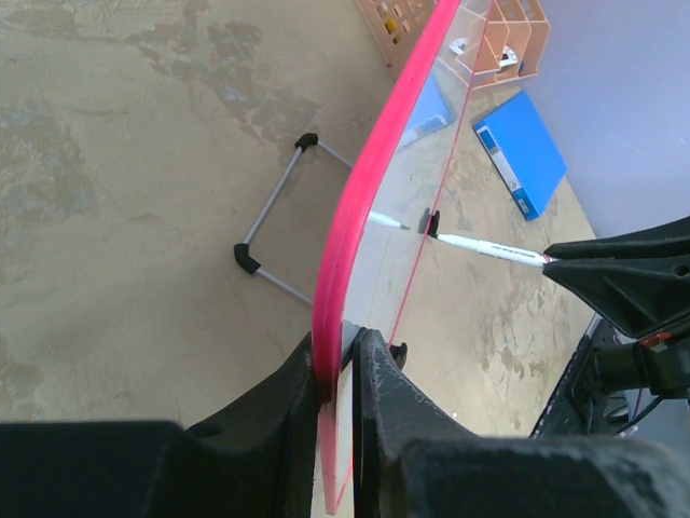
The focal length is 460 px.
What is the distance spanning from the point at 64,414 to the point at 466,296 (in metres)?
0.397

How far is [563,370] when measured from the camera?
611 mm

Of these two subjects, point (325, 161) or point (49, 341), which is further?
point (325, 161)

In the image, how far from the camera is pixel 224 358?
0.331 metres

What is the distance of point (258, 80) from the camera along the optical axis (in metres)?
0.426

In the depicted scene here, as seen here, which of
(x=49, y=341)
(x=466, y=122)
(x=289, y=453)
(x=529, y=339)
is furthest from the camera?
(x=466, y=122)

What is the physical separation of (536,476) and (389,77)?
0.576 meters

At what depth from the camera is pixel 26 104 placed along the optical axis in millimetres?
302

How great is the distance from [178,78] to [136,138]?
0.229ft

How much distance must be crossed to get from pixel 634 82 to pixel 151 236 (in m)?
0.751

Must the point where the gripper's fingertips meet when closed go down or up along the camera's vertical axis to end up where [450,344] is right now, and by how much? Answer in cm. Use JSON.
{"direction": "down", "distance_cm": 6.4}

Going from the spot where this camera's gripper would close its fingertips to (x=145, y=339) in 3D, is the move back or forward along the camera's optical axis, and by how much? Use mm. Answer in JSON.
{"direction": "forward", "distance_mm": 155}

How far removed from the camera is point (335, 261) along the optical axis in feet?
0.308

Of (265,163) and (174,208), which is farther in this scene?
(265,163)

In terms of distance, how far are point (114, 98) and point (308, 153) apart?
166mm

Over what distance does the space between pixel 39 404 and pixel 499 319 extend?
46.0 centimetres

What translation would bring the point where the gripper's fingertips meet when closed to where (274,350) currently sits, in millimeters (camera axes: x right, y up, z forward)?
(-54, -43, 209)

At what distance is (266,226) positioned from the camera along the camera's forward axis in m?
0.387

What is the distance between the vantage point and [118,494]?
0.031m

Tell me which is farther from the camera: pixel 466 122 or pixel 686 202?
pixel 686 202

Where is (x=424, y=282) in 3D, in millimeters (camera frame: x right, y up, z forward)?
(84, -24, 487)

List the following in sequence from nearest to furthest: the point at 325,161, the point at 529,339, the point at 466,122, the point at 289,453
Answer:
1. the point at 289,453
2. the point at 325,161
3. the point at 529,339
4. the point at 466,122

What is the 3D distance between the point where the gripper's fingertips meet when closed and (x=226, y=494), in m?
0.100

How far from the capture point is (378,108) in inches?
20.71

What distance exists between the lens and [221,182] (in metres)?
0.372

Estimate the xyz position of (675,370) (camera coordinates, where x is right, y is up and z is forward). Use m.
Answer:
(0.401, -0.135, 0.534)

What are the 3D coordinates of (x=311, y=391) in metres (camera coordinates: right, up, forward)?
(-0.007, -0.030, 0.104)
